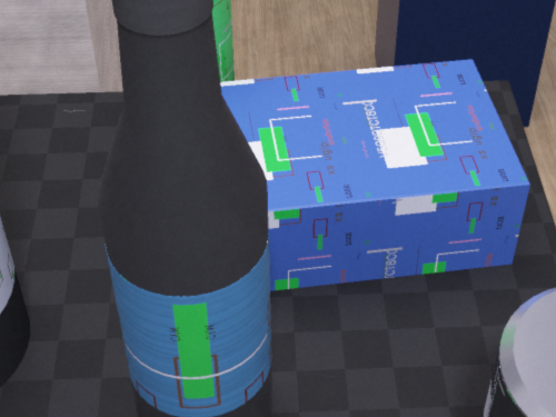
the box at 381,172 depth from viewpoint ... 0.479 m
depth at the bottle at 185,216 ... 0.330 m
the point at 296,224 distance to camera ... 0.471 m
closest to lens, the point at 133,365 or the point at 489,330 ... the point at 133,365
the point at 264,155 depth value ... 0.489 m
the point at 274,137 distance from viewpoint ... 0.498 m
the point at 219,11 z distance from camera ... 0.514 m
camera range to the point at 240,69 ... 2.167 m
